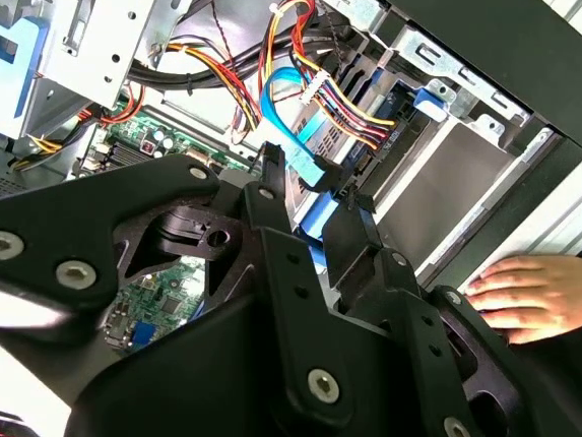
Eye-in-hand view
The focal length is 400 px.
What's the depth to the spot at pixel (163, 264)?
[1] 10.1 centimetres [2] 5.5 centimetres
1
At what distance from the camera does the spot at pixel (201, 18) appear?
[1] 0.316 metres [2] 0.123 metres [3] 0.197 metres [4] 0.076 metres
1
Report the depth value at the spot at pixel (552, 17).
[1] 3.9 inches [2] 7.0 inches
2
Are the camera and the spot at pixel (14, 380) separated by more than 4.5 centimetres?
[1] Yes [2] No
1
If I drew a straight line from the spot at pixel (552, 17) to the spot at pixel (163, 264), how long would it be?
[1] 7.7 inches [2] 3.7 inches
1
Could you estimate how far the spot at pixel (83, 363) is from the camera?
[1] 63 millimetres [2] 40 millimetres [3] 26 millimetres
1
